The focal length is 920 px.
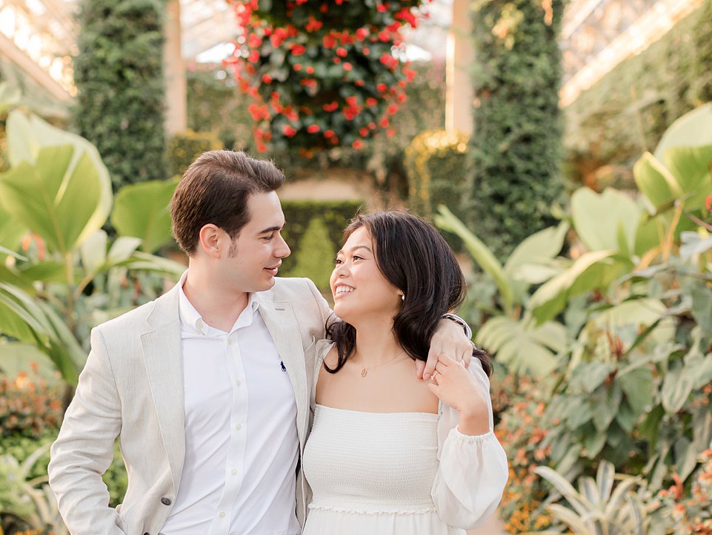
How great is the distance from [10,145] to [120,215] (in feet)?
2.21

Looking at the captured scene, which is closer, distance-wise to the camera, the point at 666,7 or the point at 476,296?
the point at 476,296

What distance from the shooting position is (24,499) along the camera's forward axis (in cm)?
386

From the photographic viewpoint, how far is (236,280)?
1817 millimetres

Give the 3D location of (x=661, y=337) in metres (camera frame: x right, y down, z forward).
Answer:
(1.38, 0.32, 4.25)

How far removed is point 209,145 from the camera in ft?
29.2

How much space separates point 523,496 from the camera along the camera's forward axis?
453cm

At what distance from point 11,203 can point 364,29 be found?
2.02 metres

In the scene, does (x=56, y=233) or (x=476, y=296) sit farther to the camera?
(x=476, y=296)

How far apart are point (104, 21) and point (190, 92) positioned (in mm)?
6847

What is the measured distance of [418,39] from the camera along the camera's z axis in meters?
17.0

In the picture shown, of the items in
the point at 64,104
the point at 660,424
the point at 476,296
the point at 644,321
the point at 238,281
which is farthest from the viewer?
the point at 64,104

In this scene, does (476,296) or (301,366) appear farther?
(476,296)

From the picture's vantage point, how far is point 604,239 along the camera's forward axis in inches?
202

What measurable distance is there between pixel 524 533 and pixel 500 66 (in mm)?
4150

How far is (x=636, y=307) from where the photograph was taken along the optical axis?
4698mm

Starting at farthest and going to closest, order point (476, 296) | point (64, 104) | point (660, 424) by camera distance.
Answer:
point (64, 104), point (476, 296), point (660, 424)

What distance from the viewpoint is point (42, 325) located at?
120 inches

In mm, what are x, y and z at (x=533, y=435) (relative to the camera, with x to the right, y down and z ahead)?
(867, 825, 4601)

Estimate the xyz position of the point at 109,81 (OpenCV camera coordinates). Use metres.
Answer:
(-1.95, -1.46, 7.10)

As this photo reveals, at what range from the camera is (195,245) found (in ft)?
6.05

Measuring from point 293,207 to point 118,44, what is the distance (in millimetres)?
2669

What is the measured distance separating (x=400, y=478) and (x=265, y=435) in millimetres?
276
